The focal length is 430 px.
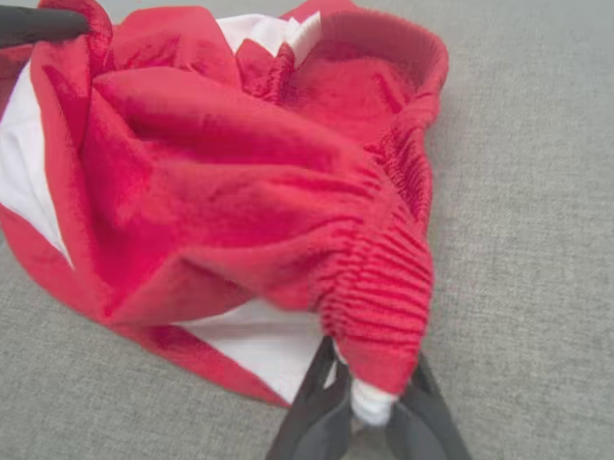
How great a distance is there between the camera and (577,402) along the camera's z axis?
0.311 feet

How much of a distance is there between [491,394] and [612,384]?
0.030 meters

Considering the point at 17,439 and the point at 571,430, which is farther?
the point at 17,439

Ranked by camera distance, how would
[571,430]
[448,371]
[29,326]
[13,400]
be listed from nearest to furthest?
1. [571,430]
2. [448,371]
3. [13,400]
4. [29,326]

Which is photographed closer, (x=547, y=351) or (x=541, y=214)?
(x=547, y=351)

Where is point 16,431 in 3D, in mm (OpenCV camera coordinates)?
(-100, 69, 148)

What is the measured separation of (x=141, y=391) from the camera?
0.141 m

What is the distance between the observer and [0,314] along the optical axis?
19.1 cm

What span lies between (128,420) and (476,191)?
0.141 metres

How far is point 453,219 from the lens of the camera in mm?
147

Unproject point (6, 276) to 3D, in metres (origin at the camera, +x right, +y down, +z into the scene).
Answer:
(-0.136, 0.022, 0.208)

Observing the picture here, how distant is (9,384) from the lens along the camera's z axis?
0.536 feet

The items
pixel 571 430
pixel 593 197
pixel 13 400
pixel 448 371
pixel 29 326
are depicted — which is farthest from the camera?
pixel 29 326

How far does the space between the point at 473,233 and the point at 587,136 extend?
6.2 centimetres

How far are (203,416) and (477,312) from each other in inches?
3.49

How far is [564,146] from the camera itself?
0.154 m

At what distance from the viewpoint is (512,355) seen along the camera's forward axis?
4.26 inches

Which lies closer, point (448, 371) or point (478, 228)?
point (448, 371)

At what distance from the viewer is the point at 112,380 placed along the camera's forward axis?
148 millimetres

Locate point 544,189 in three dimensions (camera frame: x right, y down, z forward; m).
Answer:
(0.083, -0.015, 0.145)

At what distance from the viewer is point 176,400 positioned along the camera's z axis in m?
0.135

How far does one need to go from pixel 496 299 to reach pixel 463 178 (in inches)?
2.16

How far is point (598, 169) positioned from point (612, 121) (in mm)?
26
